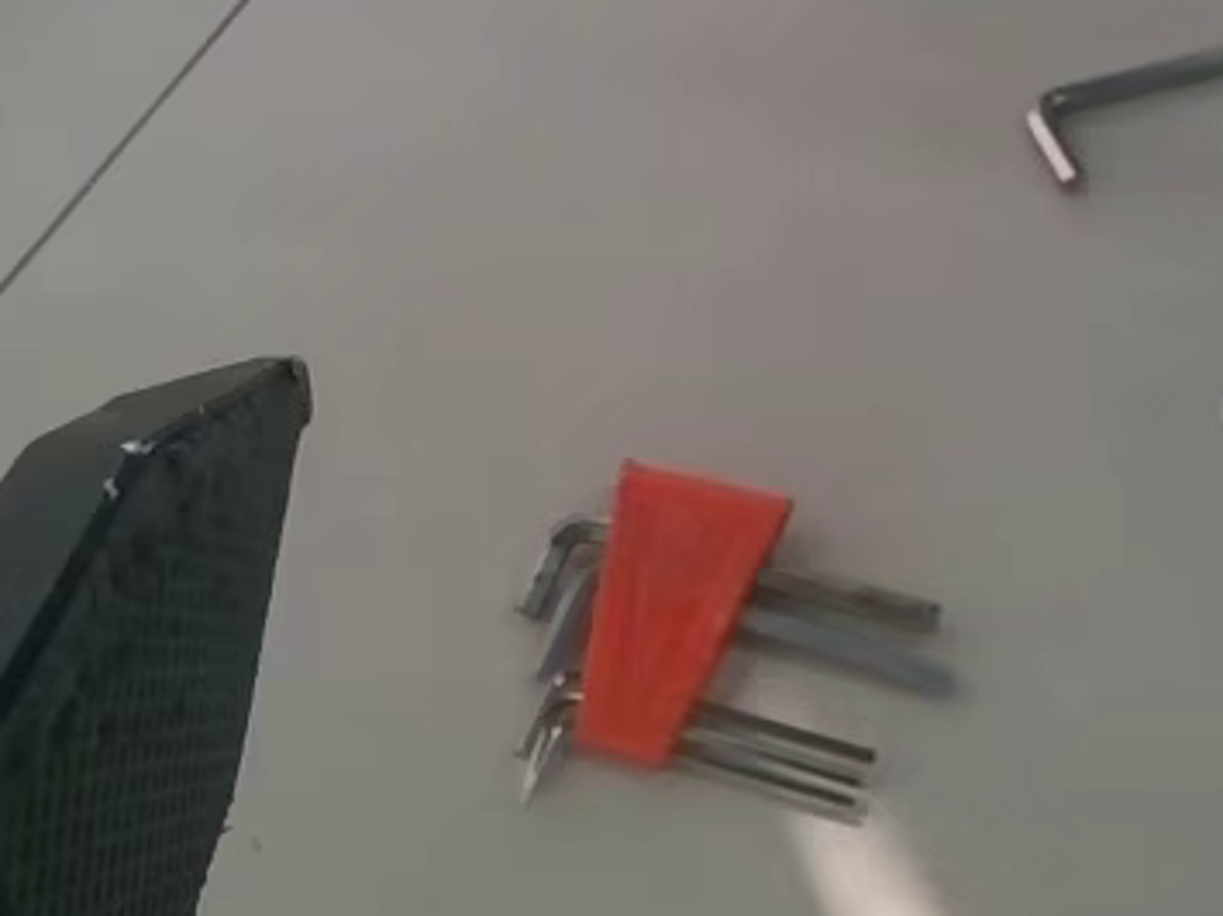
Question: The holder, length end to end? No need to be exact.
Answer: Approx. 5 centimetres

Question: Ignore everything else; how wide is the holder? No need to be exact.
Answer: Approx. 2 centimetres

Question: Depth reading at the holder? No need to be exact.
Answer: Approx. 22 centimetres

